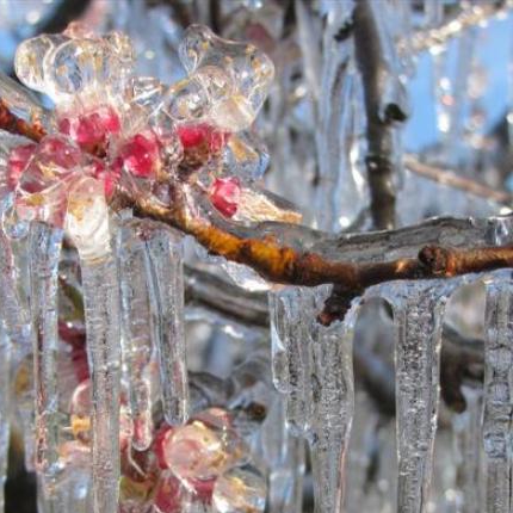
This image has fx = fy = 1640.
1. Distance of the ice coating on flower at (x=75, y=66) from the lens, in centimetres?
The depth is 34 centimetres.
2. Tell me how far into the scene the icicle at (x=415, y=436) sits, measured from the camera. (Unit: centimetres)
Estimated at 37 centimetres.
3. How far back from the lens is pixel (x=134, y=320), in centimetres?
Looks like 38 centimetres.
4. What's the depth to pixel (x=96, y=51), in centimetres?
About 34 centimetres from the camera.
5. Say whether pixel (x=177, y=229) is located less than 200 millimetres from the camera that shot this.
no
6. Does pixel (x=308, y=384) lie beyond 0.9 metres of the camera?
no
